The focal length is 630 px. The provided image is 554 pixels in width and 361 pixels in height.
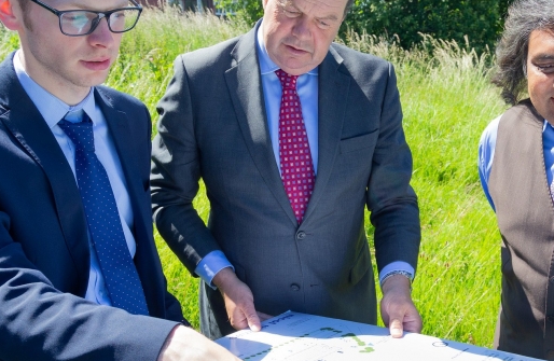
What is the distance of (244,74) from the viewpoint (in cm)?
236

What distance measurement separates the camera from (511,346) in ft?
7.60

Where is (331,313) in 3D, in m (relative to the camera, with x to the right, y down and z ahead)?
(0.21, 0.51, 2.41)

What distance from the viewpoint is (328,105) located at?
7.64 feet

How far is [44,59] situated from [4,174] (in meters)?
0.32

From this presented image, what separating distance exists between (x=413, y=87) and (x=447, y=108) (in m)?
1.42

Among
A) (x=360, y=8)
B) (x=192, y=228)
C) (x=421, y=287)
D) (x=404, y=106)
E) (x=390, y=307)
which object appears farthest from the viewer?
(x=360, y=8)

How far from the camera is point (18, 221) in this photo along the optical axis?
4.95 ft

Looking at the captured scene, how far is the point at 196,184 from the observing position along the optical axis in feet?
8.02

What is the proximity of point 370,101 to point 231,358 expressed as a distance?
5.03 feet

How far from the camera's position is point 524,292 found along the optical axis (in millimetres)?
2222

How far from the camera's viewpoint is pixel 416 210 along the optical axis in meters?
2.39

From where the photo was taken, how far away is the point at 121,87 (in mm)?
7054

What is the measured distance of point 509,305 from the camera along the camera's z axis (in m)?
2.32

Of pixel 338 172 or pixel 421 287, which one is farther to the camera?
pixel 421 287

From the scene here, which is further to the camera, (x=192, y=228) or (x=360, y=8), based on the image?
(x=360, y=8)

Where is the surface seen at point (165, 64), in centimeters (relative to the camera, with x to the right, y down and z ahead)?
(-153, -160, 869)

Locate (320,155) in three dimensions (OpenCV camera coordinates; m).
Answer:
(0.16, -0.09, 2.28)

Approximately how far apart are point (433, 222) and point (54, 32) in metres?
3.95

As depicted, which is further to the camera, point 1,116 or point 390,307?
point 390,307

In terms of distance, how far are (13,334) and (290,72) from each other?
1404 millimetres

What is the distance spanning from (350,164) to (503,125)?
25.4 inches

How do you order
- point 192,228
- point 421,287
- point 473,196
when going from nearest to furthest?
point 192,228
point 421,287
point 473,196
